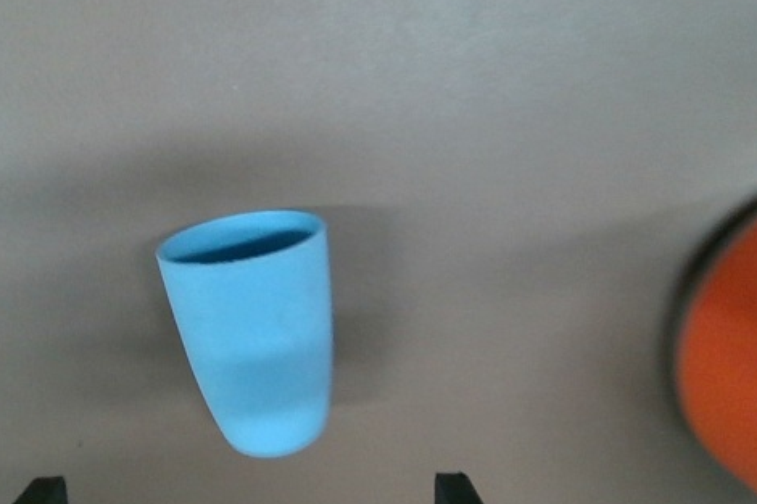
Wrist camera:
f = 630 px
Question: For alignment with the cup at pixel (x=255, y=340), how much vertical motion in the tool frame does the gripper need in millimetres?
Answer: up: 11

Question: How far away along the pointing direction is the orange can at pixel (x=749, y=353) from the gripper fingertips in millimetres?
Answer: 102

Question: What is the depth gap between the gripper fingertips and the cup at pixel (x=255, y=340), along the approach direction only in millimetres?
Answer: 115

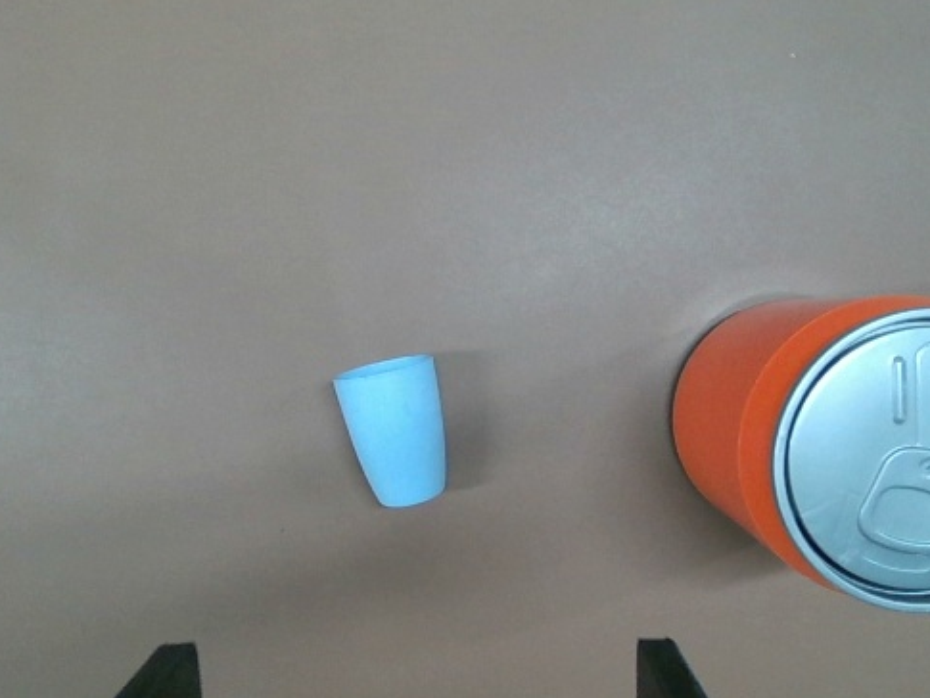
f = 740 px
Question: How far away along the pointing direction is the cup at pixel (x=846, y=447) from the gripper fingertips in millimetres?
Answer: 234

